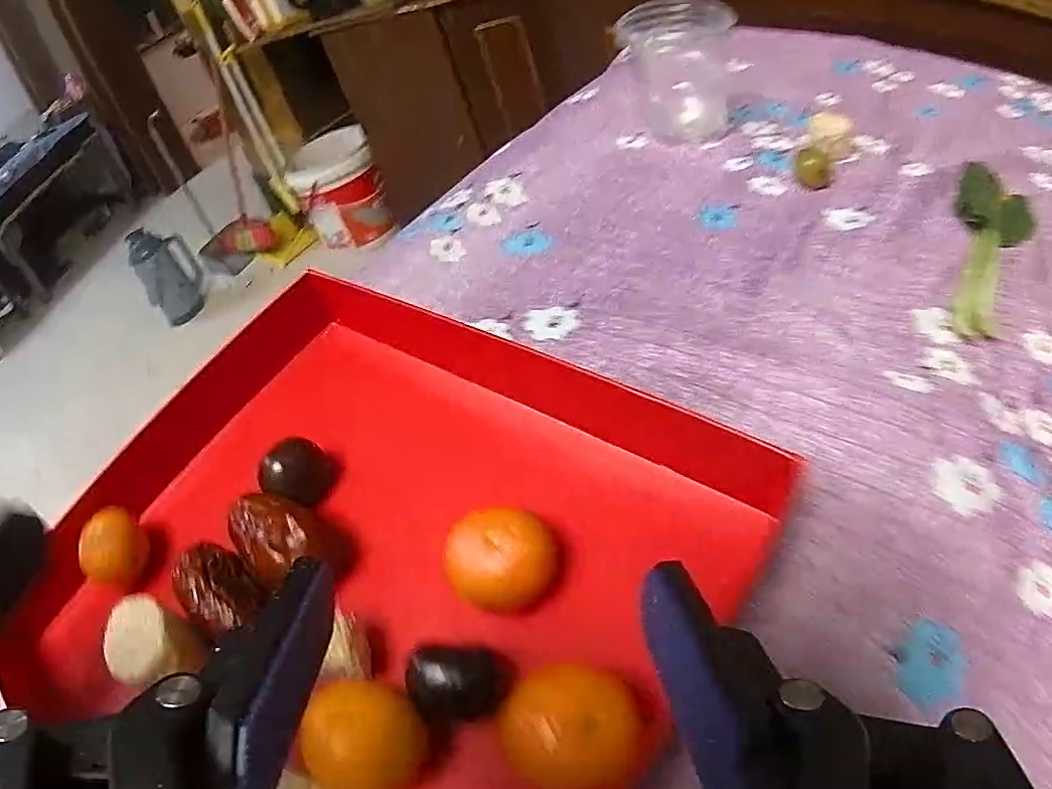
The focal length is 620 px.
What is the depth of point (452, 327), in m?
0.234
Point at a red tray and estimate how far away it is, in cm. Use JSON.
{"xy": [441, 420], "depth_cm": 24.6}
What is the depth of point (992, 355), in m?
0.194
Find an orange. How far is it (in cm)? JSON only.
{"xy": [570, 725], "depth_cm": 13.5}
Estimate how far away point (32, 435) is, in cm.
189.7
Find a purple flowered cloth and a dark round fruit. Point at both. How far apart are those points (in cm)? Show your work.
Purple flowered cloth: pixel (709, 293), depth ≈ 26.5 cm
Dark round fruit: pixel (295, 470), depth ≈ 22.4 cm
Difference across the image ≈ 18.9 cm
Depth difference = 26.5 - 22.4 = 4.1 cm
Straight-line distance = sqrt(difference across the image^2 + depth difference^2) = sqrt(18.9^2 + 4.1^2) = 19.3 cm
